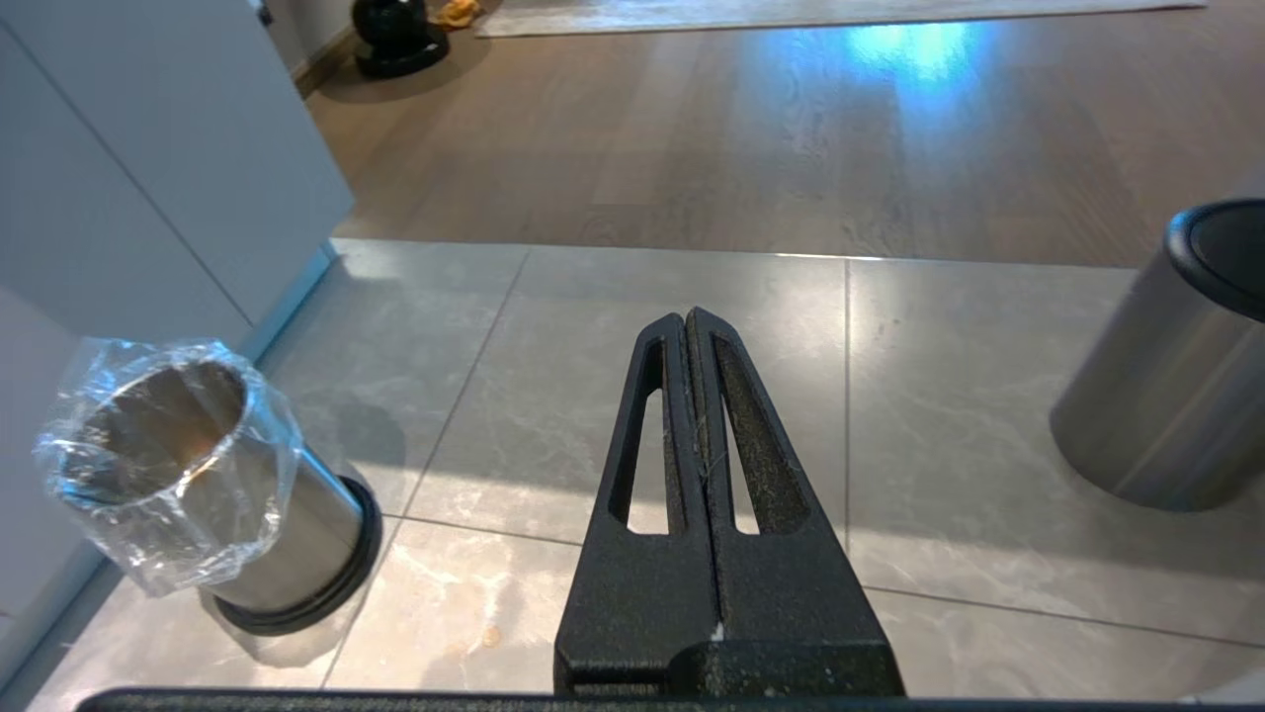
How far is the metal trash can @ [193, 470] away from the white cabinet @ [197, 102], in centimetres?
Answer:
58.4
